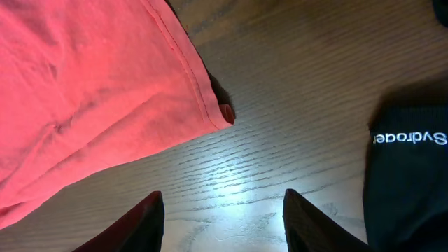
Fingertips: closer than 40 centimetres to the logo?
yes
